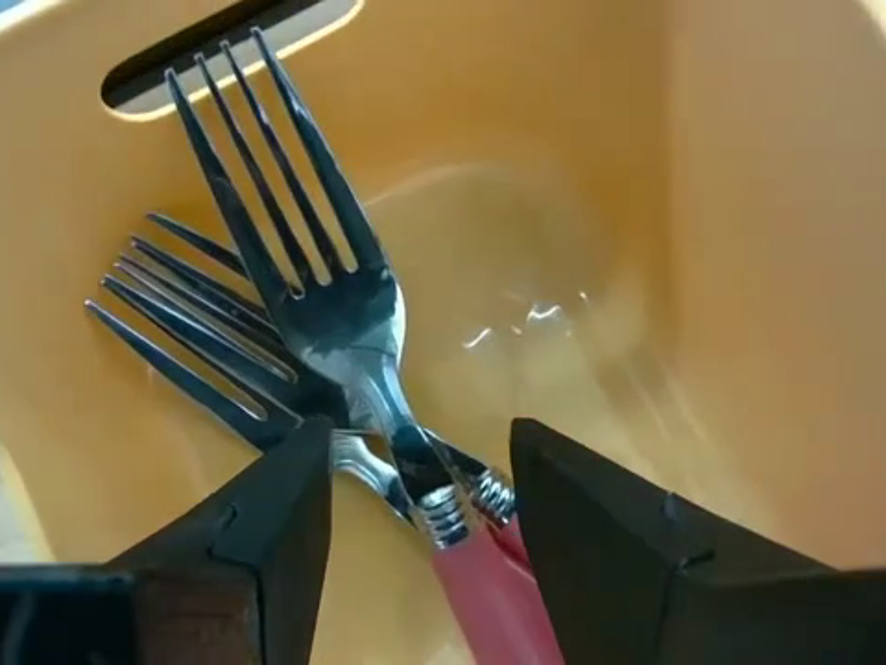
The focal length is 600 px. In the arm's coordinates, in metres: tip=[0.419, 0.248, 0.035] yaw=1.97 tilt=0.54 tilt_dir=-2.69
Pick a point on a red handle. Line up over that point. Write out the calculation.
Red handle: at (488, 582)
Spot straight below the gripper: (422, 443)
Offset right in the image ≈ 0.013 m
Offset up in the image ≈ -0.026 m
Image right, in the arm's axes = (cos(yaw), sin(yaw)) = (cos(1.97), sin(1.97)) = (-0.389, 0.921)
Image up, in the arm's axes = (-sin(yaw), cos(yaw)) = (-0.921, -0.389)
Move = offset right * image right + offset up * image up = 0.013 * (-0.389, 0.921) + (-0.026) * (-0.921, -0.389) = (0.019, 0.022) m
New position = tip + move = (0.419, 0.248) + (0.019, 0.022) = (0.438, 0.270) m
Distance to move = sqrt(0.019^2 + 0.022^2) = 0.029 m
Already lined up (within 0.02 m)? 0.029 >= 0.02, so no
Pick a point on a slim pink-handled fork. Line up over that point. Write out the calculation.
Slim pink-handled fork: at (336, 316)
Spot straight below the gripper: (422, 443)
Offset right in the image ≈ -0.015 m
Offset up in the image ≈ 0.024 m
Image right, in the arm's axes = (cos(yaw), sin(yaw)) = (cos(1.97), sin(1.97)) = (-0.389, 0.921)
Image up, in the arm's axes = (-sin(yaw), cos(yaw)) = (-0.921, -0.389)
Move = offset right * image right + offset up * image up = -0.015 * (-0.389, 0.921) + 0.024 * (-0.921, -0.389) = (-0.016, -0.023) m
New position = tip + move = (0.419, 0.248) + (-0.016, -0.023) = (0.403, 0.225) m
Distance to move = sqrt((-0.016)^2 + (-0.023)^2) = 0.028 m
Already lined up (within 0.02 m)? 0.028 >= 0.02, so no
